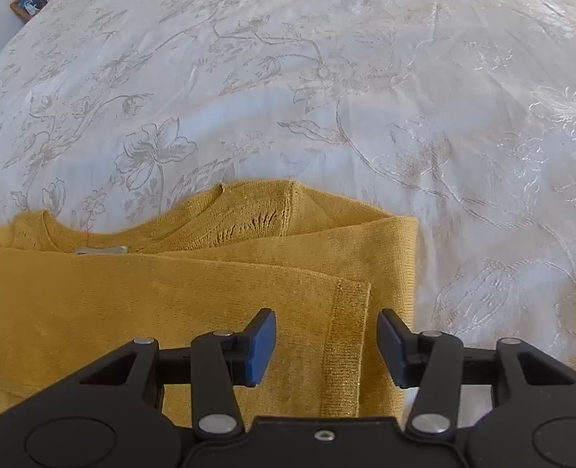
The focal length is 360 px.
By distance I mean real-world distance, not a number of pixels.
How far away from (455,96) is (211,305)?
208 millimetres

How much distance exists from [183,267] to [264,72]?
0.177 m

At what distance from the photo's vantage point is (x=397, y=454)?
0.157ft

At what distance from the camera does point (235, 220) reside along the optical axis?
0.214 metres

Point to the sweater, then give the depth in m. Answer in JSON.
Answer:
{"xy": [176, 295], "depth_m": 0.201}

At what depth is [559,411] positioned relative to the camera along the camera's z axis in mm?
47

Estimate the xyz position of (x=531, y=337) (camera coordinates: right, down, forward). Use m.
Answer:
(0.118, 0.051, 0.142)

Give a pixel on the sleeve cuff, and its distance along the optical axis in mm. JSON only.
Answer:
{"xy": [347, 343], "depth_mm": 165}

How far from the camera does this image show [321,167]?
0.218m

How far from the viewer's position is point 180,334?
18.9cm

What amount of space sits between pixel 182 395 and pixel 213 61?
0.952 feet

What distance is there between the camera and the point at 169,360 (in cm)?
9.4

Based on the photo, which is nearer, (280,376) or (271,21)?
(280,376)

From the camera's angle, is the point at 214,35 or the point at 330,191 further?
the point at 214,35

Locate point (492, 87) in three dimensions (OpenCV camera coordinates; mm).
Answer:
(145, -107, 214)

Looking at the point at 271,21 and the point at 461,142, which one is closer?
the point at 461,142

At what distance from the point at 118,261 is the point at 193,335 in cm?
8.3

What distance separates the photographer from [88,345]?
0.203 meters

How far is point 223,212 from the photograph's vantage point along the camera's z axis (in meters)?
0.219
